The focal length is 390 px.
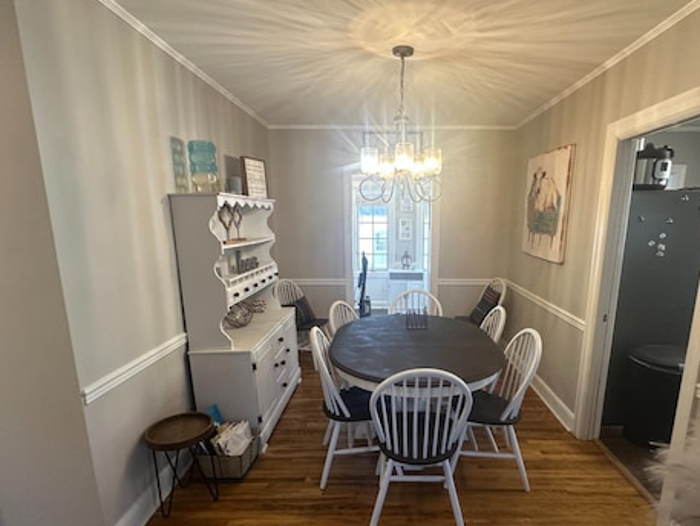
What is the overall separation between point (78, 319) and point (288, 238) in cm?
318

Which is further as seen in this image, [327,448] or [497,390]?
[497,390]

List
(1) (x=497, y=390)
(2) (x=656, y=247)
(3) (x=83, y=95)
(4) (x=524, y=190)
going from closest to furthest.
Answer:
1. (3) (x=83, y=95)
2. (2) (x=656, y=247)
3. (1) (x=497, y=390)
4. (4) (x=524, y=190)

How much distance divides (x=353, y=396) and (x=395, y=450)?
2.05ft

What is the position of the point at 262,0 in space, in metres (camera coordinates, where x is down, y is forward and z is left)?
(-1.14, 1.90, 0.36)

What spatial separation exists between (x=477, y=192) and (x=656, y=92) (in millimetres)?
2582

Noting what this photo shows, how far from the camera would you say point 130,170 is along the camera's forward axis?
2102mm

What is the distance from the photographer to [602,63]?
244 cm

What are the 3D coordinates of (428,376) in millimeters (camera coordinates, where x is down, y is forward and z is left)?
(521, 1687, -364)

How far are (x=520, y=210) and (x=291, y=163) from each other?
2.64 m

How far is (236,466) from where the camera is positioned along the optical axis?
2.29m

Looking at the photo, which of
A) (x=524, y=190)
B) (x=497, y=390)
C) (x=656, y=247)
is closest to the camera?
(x=656, y=247)

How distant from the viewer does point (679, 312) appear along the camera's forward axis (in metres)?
2.44

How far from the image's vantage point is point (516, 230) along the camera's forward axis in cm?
419

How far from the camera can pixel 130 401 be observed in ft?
6.50

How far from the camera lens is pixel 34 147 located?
5.19 feet

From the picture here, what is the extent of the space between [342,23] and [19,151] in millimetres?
1479

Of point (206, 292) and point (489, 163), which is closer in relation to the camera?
point (206, 292)

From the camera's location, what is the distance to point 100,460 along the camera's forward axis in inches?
69.8

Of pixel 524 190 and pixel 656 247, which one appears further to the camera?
pixel 524 190

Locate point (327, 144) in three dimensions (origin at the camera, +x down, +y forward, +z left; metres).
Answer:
(-1.31, 4.65, 0.22)

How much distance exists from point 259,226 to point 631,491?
3298 millimetres

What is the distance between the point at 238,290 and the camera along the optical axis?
105 inches
